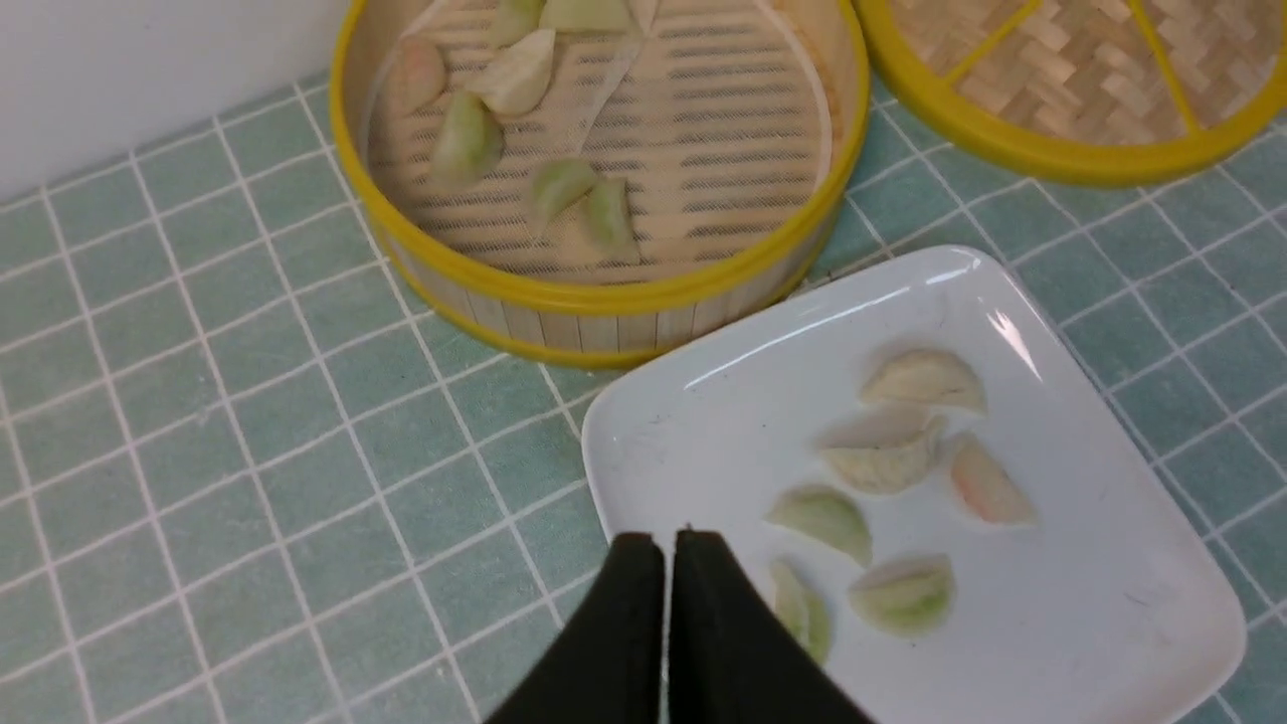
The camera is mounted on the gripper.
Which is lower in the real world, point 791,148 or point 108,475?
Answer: point 108,475
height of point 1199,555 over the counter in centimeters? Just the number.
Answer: 1.6
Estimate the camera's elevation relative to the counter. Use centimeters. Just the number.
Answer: 41.4
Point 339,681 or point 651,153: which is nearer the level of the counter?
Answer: point 339,681
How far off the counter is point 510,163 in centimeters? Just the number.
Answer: 3.2
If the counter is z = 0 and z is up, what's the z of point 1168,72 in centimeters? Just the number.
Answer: 2.6
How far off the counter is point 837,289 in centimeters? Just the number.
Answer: 1.9
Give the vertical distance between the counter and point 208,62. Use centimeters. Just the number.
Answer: 3.4
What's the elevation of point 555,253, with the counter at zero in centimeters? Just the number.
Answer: 2.7
